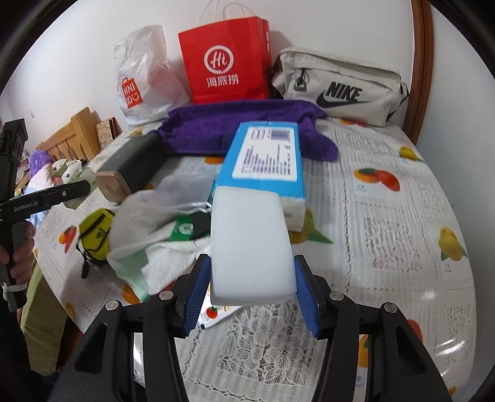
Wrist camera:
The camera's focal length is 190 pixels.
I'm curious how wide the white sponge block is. 5.2 centimetres.
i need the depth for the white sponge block 10.9 centimetres.
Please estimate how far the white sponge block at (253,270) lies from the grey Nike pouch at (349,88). 46.9 centimetres.
